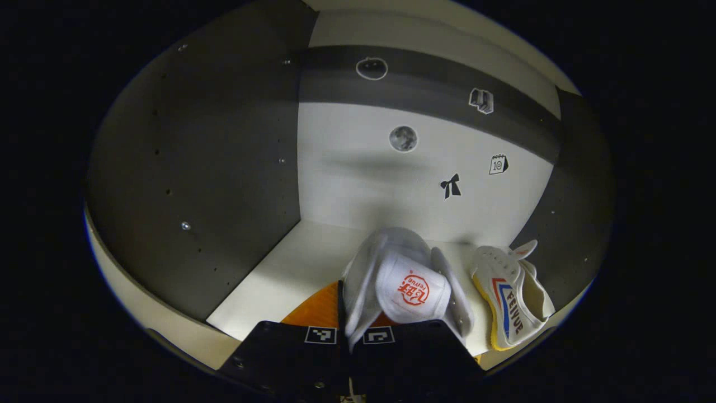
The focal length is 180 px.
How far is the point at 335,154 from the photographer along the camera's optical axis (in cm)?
24.7

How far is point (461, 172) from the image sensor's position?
23.4 centimetres

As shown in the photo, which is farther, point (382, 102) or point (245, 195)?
point (382, 102)

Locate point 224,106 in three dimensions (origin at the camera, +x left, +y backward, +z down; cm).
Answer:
(10.0, -8.6, -8.4)

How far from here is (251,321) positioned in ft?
0.370

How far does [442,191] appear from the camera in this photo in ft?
0.848

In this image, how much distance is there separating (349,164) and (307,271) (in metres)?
0.177

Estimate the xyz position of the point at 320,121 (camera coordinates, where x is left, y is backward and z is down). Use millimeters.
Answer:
(49, -219, -129)

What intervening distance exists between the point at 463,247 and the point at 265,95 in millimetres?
412

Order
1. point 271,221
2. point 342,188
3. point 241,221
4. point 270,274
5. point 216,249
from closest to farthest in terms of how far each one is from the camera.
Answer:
point 216,249 → point 241,221 → point 270,274 → point 271,221 → point 342,188

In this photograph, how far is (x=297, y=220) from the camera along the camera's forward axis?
313 mm

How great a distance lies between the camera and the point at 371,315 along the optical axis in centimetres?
7.6

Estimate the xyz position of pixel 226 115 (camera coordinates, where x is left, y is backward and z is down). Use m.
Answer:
(0.100, -0.093, -0.078)

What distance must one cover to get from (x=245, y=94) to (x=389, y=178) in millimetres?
222

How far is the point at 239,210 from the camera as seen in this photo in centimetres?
14.8

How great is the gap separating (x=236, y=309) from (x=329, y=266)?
0.448 feet

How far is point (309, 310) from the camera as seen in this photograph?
8.2cm

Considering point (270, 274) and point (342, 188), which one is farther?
point (342, 188)

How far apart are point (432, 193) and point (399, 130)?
12.2 centimetres

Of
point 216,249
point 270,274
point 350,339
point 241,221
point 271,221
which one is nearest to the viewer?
point 350,339

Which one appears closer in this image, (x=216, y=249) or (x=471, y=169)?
(x=216, y=249)

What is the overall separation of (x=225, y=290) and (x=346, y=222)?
237 millimetres

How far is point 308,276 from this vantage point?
196 mm
